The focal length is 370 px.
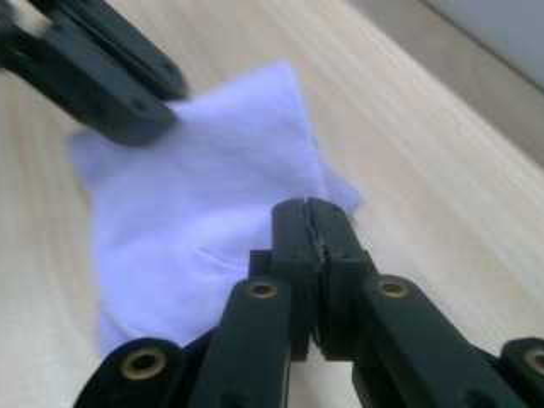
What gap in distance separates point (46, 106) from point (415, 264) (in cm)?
18.3

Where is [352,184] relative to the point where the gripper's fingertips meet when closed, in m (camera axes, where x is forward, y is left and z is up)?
(0.037, -0.024, 0.014)

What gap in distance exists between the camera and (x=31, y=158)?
0.17 m

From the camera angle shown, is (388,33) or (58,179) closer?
(58,179)

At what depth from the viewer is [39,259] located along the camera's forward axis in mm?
144

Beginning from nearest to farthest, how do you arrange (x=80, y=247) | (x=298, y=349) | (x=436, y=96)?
1. (x=298, y=349)
2. (x=80, y=247)
3. (x=436, y=96)

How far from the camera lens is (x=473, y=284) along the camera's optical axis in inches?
5.07

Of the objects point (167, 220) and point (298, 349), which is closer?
point (298, 349)

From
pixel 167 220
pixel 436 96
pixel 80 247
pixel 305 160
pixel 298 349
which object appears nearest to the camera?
pixel 298 349

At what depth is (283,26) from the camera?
194 mm

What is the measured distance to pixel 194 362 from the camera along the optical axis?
0.06m

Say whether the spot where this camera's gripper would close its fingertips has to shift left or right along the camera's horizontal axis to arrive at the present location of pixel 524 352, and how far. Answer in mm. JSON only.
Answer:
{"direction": "right", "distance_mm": 30}

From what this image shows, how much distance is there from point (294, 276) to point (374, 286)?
0.01 metres

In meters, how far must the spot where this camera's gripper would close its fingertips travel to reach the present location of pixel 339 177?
0.05

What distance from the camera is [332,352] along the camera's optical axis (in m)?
0.07

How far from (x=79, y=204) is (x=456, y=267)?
0.15 metres

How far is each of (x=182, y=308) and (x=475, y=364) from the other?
7.4 centimetres

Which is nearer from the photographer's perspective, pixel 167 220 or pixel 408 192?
pixel 167 220

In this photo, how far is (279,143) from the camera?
0.323 ft

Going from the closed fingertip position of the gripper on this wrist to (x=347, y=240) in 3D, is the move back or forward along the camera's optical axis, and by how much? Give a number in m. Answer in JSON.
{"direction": "back", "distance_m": 0.035}

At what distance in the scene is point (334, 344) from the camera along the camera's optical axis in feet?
0.24

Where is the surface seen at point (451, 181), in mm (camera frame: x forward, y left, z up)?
(147, -71, 9)

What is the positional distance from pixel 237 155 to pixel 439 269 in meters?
0.09

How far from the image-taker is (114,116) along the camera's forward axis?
101mm

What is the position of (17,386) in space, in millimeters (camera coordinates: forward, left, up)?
(124, 86, -62)

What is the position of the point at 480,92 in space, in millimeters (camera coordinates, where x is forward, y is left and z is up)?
(165, -93, 50)

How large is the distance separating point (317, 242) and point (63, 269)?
110 mm
